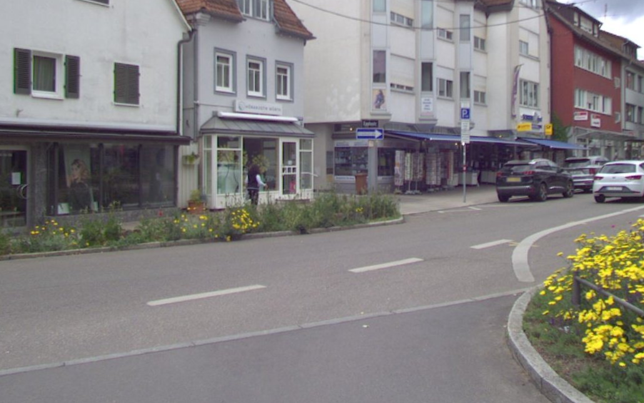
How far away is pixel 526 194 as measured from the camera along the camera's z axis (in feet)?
77.5

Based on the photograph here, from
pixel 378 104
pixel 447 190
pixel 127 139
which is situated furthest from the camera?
pixel 447 190

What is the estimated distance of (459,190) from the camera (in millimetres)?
30531

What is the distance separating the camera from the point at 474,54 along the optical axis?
34.7 meters

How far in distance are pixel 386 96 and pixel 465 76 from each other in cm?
905

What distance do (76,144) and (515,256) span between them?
12443 mm

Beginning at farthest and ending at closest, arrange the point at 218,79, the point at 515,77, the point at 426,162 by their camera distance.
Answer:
the point at 515,77 > the point at 426,162 > the point at 218,79

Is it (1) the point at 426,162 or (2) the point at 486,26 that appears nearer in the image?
(1) the point at 426,162

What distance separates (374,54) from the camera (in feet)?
87.1

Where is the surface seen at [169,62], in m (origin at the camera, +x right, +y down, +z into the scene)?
(-4.82, -4.27, 19.58)

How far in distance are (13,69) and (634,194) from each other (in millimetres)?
18871

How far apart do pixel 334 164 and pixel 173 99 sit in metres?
10.4

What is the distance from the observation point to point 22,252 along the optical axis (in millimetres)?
12502

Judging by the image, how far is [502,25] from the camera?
35.0m

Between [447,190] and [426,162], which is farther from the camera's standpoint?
[447,190]

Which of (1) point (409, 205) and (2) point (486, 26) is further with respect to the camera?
(2) point (486, 26)

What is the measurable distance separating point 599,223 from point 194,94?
12874 millimetres

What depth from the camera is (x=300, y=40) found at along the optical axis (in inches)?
967

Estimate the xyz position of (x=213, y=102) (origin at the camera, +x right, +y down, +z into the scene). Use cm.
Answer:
(-366, -327, 2107)

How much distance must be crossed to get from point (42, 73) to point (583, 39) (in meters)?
36.4

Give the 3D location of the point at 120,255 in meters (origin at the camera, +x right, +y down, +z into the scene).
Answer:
(-3.84, 0.98, 12.11)

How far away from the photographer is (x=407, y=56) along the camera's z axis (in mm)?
29080

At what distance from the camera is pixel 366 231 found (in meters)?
15.1
